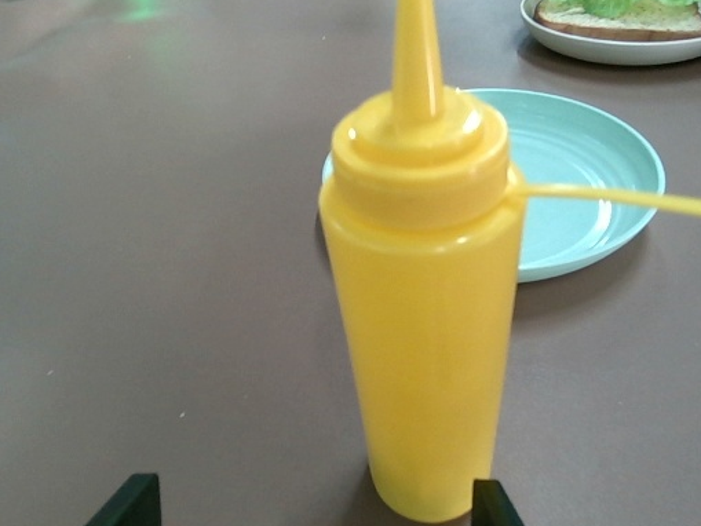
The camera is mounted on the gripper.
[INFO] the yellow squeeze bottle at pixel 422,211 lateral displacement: right by 2.3 centimeters
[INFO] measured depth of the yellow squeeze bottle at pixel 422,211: 10.2 centimeters
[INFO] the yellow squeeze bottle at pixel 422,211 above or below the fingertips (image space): above
